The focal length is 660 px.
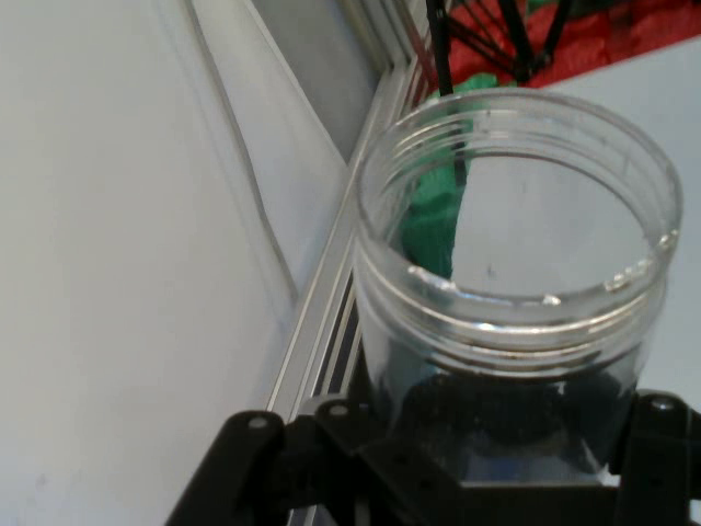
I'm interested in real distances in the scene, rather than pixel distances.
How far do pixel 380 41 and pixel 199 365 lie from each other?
0.713m

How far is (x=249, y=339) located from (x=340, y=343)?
0.313 ft

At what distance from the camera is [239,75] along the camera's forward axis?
0.775 metres

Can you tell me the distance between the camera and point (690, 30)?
2.770ft

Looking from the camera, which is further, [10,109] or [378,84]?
[378,84]

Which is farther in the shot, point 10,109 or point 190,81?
point 190,81

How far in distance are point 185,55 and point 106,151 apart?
17.4cm

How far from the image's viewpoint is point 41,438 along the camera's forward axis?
0.468m

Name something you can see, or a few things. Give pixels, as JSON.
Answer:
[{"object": "jar", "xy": [514, 273]}]

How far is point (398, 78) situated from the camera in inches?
42.73

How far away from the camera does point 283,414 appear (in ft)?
1.966

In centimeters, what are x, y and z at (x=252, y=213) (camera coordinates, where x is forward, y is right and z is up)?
(74.2, -11.0, 5.6)

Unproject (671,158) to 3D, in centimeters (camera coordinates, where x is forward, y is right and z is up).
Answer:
(59.9, 28.7, 9.4)

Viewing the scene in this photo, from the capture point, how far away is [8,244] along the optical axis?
478 mm

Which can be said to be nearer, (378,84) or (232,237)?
(232,237)

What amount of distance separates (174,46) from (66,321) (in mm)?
321

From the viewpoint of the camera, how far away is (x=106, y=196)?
567 mm

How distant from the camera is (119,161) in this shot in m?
0.588
